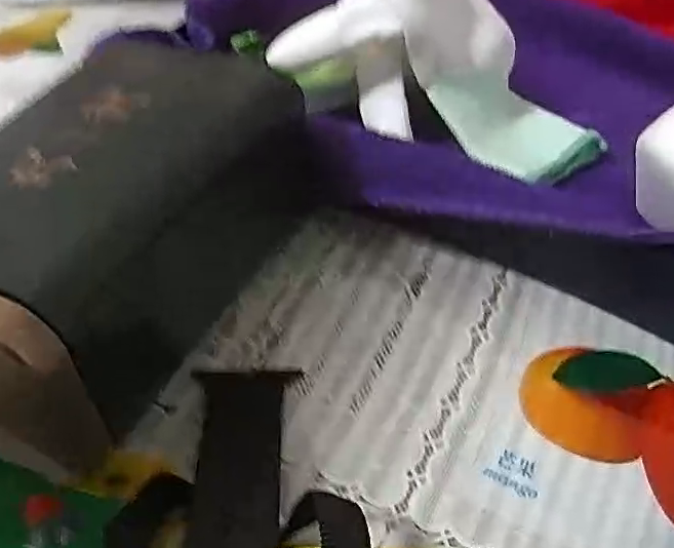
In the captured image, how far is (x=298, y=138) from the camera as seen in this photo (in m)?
0.197

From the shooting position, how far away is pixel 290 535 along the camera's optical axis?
140 mm

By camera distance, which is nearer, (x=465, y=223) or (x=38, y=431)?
(x=38, y=431)

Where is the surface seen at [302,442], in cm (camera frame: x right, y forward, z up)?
(-0.9, 16.9, -4.6)

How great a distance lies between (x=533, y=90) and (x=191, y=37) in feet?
0.543

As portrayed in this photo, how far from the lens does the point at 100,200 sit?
142 mm

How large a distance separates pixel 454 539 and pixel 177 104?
13.9cm

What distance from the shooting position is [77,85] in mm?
183

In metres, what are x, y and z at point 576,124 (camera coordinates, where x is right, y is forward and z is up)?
(0.115, 0.286, 0.077)

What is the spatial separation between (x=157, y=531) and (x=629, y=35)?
1.140 ft

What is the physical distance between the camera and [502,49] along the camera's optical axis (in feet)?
0.820

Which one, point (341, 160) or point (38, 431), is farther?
point (341, 160)

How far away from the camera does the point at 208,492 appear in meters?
0.139

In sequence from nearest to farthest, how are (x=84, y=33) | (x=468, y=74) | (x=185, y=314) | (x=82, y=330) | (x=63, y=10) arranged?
(x=82, y=330), (x=185, y=314), (x=468, y=74), (x=84, y=33), (x=63, y=10)

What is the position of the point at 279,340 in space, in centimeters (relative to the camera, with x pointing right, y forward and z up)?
(-1.8, 19.4, -2.0)

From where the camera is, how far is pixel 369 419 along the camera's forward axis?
17.6 cm

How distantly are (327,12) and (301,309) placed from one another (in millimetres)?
117

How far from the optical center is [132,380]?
15.3 centimetres

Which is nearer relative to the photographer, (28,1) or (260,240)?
(260,240)

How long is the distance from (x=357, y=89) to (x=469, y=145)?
0.179ft

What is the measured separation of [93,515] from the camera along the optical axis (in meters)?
0.146

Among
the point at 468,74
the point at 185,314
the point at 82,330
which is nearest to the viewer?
the point at 82,330

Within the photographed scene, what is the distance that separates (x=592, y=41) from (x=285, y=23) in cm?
17.1
